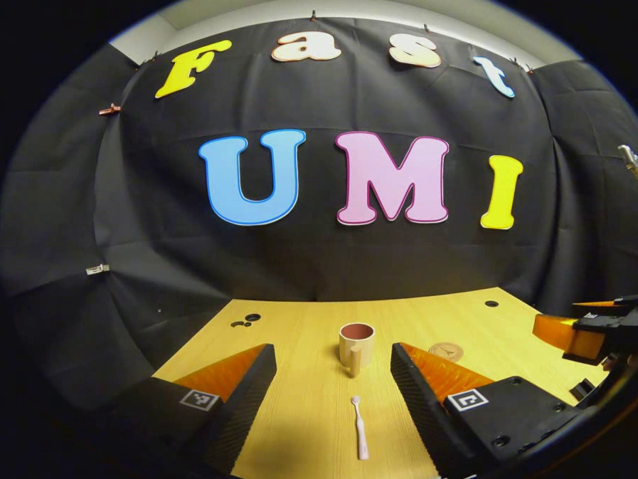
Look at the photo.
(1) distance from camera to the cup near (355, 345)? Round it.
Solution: 40 cm
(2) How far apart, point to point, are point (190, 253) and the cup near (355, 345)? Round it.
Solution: 64 cm
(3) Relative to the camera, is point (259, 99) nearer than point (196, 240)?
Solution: yep
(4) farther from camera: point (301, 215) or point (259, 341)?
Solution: point (301, 215)
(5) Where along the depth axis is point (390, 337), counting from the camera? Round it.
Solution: 53 cm
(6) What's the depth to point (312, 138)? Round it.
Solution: 61 cm
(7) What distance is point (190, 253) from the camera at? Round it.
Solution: 71 cm
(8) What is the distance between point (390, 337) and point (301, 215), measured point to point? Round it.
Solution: 48 cm
